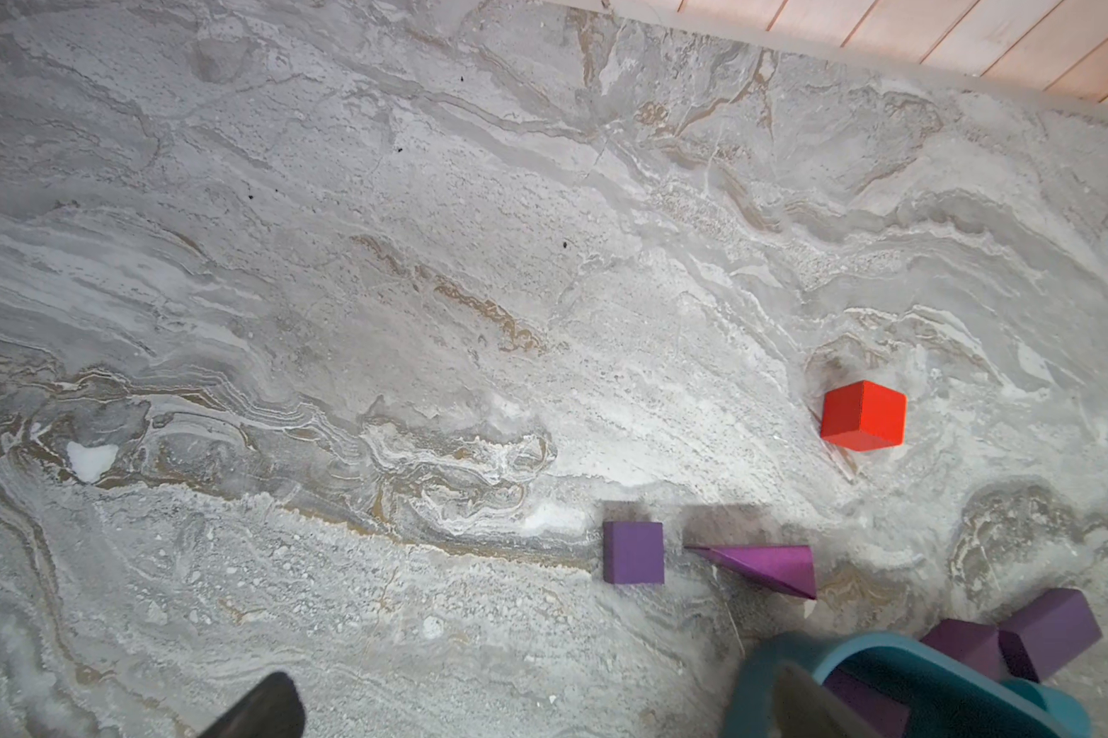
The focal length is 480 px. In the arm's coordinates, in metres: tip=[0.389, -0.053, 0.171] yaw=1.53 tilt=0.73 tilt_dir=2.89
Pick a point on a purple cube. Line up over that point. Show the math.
Purple cube: pixel (634, 541)
Where the gripper would land: (479, 600)
Error right in the picture ~ 0.078 m
Error up in the picture ~ 0.027 m
Picture right, in the arm's axes = (cos(yaw), sin(yaw)) = (cos(1.53), sin(1.53)) = (0.041, 0.999)
Picture up, in the arm's axes = (-sin(yaw), cos(yaw)) = (-0.999, 0.041)
Move = error right * picture right + error up * picture up = 0.078 * (0.041, 0.999) + 0.027 * (-0.999, 0.041) = (-0.024, 0.079) m
New position = tip + move = (0.389, -0.053) + (-0.024, 0.079) = (0.365, 0.026) m
Distance to move = sqrt((-0.024)**2 + 0.079**2) = 0.083 m
Lined up before the move (within 0.02 m)? 0.083 >= 0.02, so no
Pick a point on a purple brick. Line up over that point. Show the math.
Purple brick: pixel (1049, 632)
Where the gripper would land: (479, 600)
Error right in the picture ~ 0.338 m
Error up in the picture ~ -0.022 m
Picture right, in the arm's axes = (cos(yaw), sin(yaw)) = (cos(1.53), sin(1.53)) = (0.041, 0.999)
Picture up, in the arm's axes = (-sin(yaw), cos(yaw)) = (-0.999, 0.041)
Move = error right * picture right + error up * picture up = 0.338 * (0.041, 0.999) + (-0.022) * (-0.999, 0.041) = (0.036, 0.337) m
New position = tip + move = (0.389, -0.053) + (0.036, 0.337) = (0.425, 0.284) m
Distance to move = sqrt(0.036**2 + 0.337**2) = 0.339 m
Lined up before the move (within 0.02 m)? 0.339 >= 0.02, so no
